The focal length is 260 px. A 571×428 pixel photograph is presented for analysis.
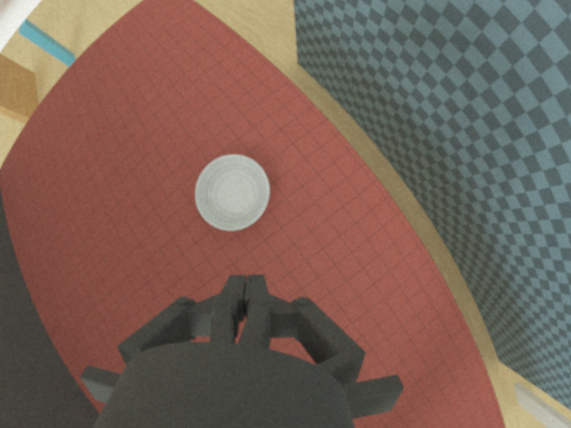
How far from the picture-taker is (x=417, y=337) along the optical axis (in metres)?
0.292

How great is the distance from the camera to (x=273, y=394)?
3.2 centimetres

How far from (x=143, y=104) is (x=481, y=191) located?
2.671 feet

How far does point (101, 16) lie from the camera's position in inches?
47.46

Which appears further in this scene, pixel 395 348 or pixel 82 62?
pixel 82 62

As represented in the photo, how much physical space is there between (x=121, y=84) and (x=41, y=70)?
224.2 cm

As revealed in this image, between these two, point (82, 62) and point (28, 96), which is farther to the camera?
point (28, 96)

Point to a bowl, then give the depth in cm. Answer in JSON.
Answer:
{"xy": [232, 192], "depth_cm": 31.5}

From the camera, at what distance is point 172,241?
320 millimetres

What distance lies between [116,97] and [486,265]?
3.806ft

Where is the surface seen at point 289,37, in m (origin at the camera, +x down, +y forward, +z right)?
(-0.882, 1.073, 0.036)

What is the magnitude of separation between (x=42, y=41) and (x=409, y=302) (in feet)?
7.227

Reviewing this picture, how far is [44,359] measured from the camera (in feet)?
0.917

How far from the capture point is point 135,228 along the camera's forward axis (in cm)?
32.5

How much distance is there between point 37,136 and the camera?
1.175 feet

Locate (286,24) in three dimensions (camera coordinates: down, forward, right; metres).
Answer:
(-0.985, 1.080, 0.025)

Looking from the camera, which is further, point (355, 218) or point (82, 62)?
point (82, 62)

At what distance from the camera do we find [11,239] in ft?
1.140
